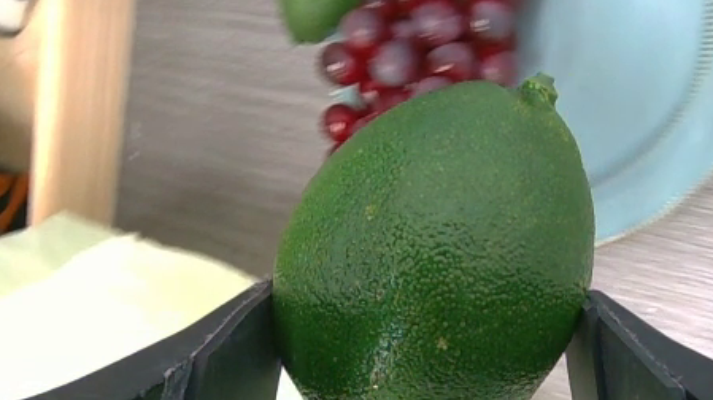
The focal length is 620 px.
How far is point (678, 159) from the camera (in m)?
0.27
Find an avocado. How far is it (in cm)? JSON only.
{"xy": [432, 275], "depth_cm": 10.7}
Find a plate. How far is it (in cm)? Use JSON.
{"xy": [655, 21], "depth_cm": 27.4}
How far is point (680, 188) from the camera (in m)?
0.27
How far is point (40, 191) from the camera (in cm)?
40.4
